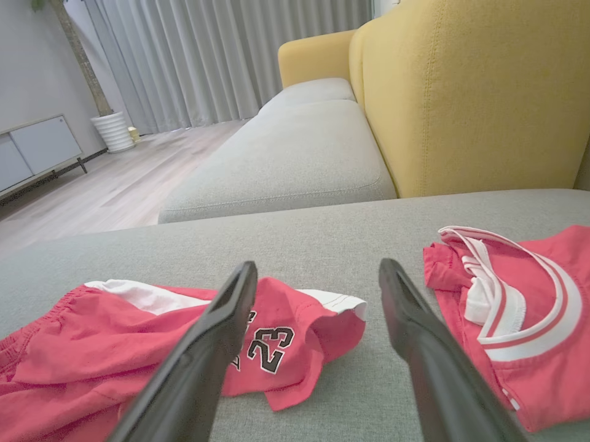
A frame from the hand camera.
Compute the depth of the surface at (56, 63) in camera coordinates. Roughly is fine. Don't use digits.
three hundred three centimetres
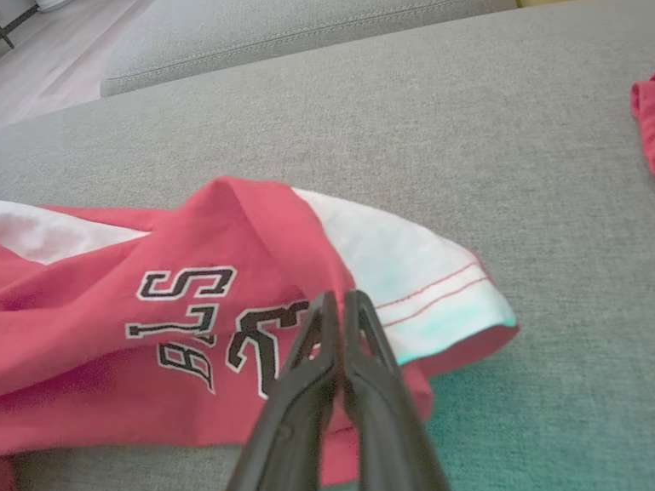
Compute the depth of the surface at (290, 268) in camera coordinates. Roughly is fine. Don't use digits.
twelve centimetres
